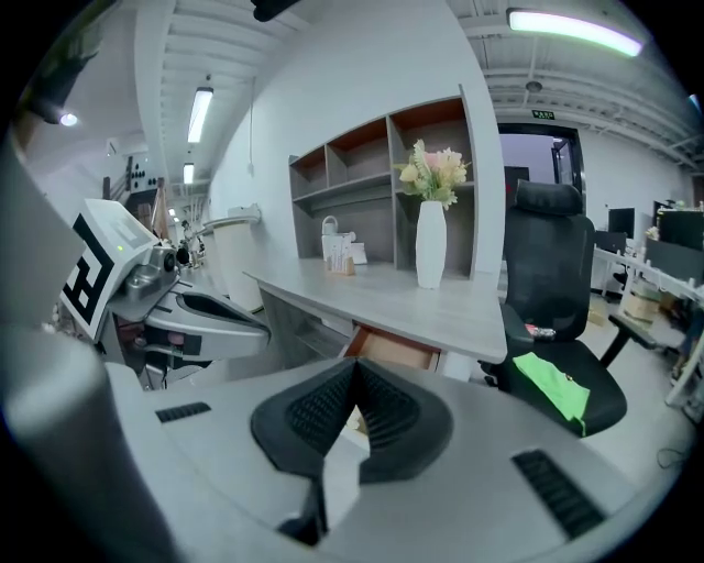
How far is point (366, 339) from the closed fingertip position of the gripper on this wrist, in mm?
331

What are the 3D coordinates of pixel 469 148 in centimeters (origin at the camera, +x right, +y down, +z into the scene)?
(37.4, -42.9, 40.1)

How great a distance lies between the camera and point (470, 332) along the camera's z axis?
223 millimetres

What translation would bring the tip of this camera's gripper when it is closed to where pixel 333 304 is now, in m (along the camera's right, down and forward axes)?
(-0.042, 0.003, 0.251)

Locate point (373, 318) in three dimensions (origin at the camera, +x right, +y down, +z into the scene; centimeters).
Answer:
(3.1, 7.2, 29.1)

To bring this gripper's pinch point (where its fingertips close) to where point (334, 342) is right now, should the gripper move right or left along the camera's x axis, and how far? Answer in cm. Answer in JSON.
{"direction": "left", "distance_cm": 10.7}

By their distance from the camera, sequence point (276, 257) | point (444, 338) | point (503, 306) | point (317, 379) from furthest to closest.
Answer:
point (276, 257)
point (503, 306)
point (444, 338)
point (317, 379)

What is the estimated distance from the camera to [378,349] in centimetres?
38.7

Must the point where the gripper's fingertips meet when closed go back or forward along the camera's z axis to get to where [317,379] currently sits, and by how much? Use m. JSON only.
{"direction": "back", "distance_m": 0.032}

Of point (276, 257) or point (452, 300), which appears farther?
point (276, 257)

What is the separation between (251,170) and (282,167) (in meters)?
0.720

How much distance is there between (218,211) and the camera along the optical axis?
2.846m

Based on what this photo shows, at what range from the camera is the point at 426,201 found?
0.351 meters

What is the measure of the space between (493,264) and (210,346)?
702 millimetres

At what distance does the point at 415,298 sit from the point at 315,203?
0.818 metres

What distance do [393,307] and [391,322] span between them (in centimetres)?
5.7

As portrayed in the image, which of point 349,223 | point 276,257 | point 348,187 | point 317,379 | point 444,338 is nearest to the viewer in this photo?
point 317,379

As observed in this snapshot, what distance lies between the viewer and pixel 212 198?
3.062 metres

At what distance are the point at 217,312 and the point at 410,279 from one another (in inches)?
17.98

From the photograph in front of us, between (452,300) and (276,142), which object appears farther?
(276,142)

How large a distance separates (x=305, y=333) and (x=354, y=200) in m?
0.790

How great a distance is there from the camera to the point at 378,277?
1.693ft

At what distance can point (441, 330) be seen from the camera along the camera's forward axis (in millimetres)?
238

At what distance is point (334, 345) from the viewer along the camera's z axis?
0.830 m

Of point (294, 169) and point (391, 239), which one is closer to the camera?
point (391, 239)

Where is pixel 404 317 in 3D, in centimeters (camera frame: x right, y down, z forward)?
(8.6, 7.0, 28.7)

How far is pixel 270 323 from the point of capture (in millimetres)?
849
